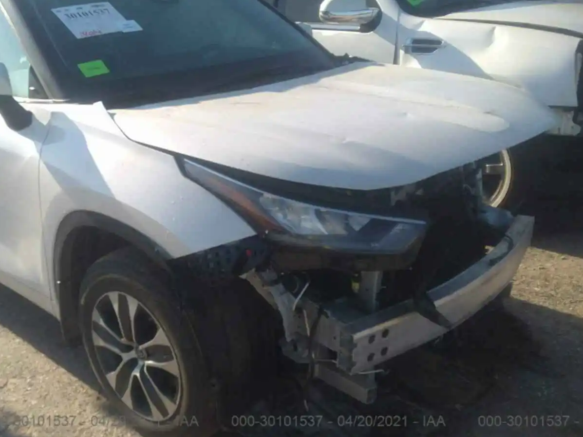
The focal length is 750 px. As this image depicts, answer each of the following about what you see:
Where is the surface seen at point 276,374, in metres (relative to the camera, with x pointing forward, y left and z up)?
(2.75, 0.05, -0.57)

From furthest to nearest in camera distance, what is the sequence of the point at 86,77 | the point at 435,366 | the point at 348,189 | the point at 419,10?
1. the point at 419,10
2. the point at 435,366
3. the point at 86,77
4. the point at 348,189

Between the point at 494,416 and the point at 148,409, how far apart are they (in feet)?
4.76

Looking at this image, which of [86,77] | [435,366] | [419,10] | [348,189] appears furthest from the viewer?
[419,10]

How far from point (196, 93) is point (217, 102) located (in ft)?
0.65

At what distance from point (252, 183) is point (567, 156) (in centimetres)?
321

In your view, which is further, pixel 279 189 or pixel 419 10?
pixel 419 10

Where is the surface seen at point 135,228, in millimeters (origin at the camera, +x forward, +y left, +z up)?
(2553, 537, -36)

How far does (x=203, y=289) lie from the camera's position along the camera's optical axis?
2566 millimetres

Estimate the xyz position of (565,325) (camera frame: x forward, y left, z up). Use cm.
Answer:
(401, -140, -55)

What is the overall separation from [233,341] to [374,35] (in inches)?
145

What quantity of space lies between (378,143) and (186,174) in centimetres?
66

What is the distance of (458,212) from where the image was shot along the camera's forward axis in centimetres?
292

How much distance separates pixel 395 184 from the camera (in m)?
2.43

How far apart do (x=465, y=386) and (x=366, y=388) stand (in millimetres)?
1002

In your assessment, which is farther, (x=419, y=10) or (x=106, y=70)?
(x=419, y=10)

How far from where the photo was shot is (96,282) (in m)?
2.83

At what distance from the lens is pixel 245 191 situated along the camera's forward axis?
2.45 metres

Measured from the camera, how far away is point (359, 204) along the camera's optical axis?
2512 millimetres

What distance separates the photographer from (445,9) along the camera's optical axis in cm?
573

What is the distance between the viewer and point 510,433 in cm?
313

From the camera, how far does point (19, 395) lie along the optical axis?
3290mm

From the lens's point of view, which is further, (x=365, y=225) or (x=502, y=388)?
(x=502, y=388)
